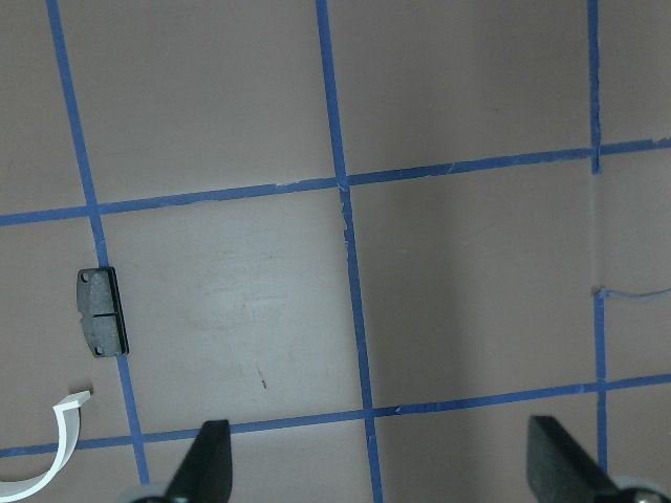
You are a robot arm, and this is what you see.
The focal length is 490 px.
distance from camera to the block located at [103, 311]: 0.472 m
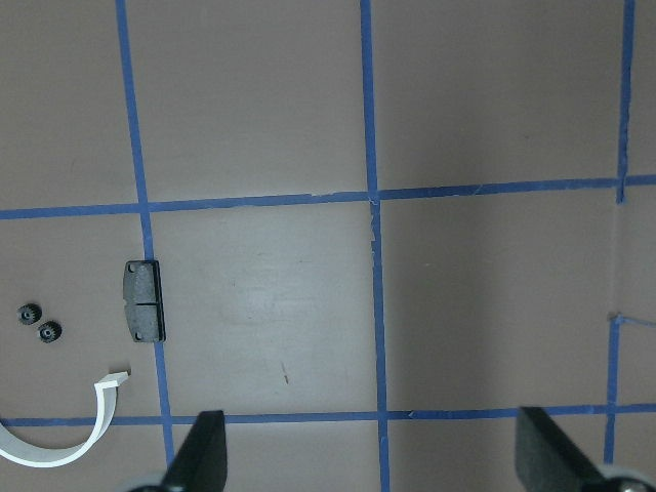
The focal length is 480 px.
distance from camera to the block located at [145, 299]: 0.503 m
